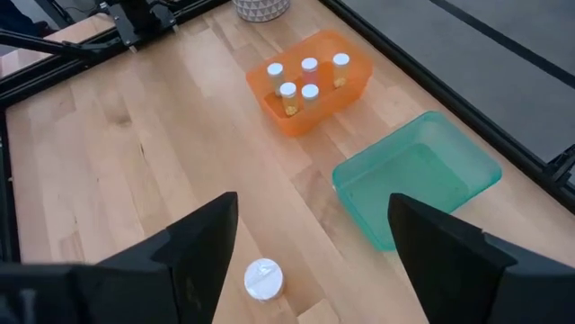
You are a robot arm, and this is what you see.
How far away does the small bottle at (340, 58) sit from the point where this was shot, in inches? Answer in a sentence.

From the viewpoint of this photo, the small bottle at (340, 58) is 19.5 inches away.

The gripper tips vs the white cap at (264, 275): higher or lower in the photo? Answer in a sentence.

The gripper tips are higher in the photo.

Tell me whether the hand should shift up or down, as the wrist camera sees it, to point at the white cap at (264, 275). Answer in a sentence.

From the wrist cam's viewpoint, getting the tool on the white cap at (264, 275) means going down.

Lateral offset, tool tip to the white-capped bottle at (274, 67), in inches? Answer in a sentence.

I need to move sideways to line up with the white-capped bottle at (274, 67), and the move is 1.3 inches to the left.

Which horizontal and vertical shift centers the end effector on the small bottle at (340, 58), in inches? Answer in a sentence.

The gripper is lined up with the small bottle at (340, 58) once it moves 3.1 inches to the right and 1.8 inches up.

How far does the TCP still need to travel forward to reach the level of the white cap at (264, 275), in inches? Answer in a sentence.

The gripper's remaining advance to be level with the white cap at (264, 275) is 6.9 inches.

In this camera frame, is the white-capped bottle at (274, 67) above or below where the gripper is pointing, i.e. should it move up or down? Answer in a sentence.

The gripper, to aim squarely at the white-capped bottle at (274, 67), must move in the image up.

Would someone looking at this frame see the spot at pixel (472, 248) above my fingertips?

No.

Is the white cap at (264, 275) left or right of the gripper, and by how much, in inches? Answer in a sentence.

The lateral shift required before the jaws line up with the white cap at (264, 275) is 1.4 inches to the left.

